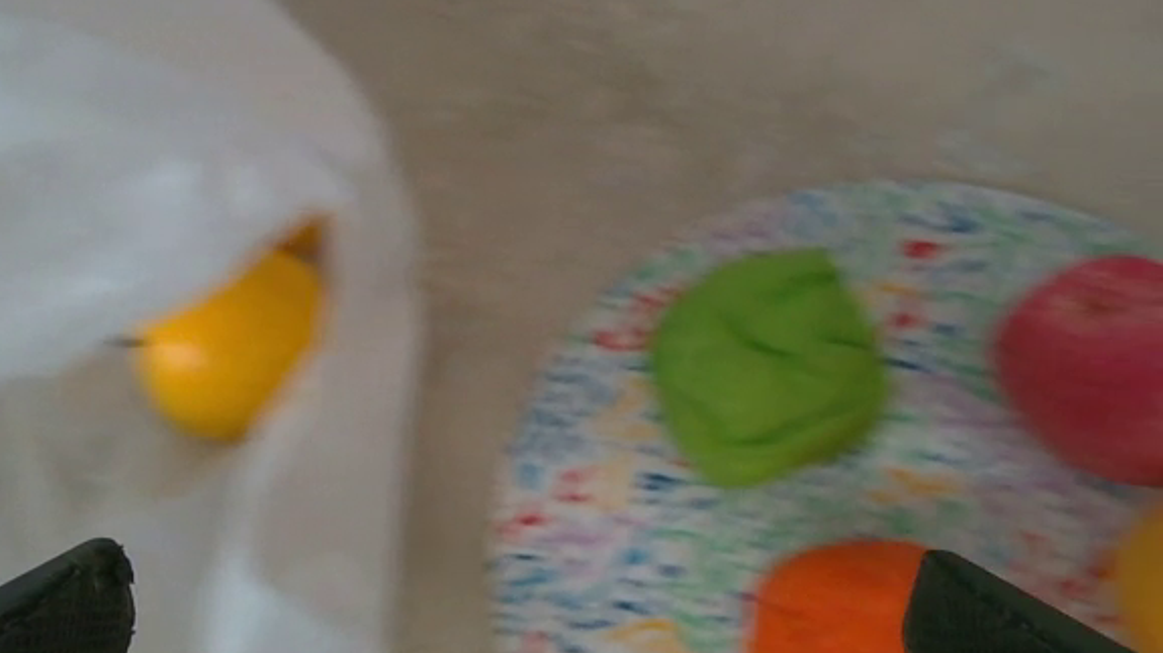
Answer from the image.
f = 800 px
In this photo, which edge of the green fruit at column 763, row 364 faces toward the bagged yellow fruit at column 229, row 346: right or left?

left

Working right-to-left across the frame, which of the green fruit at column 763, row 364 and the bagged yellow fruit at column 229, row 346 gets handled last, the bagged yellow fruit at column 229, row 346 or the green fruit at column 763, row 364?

the bagged yellow fruit

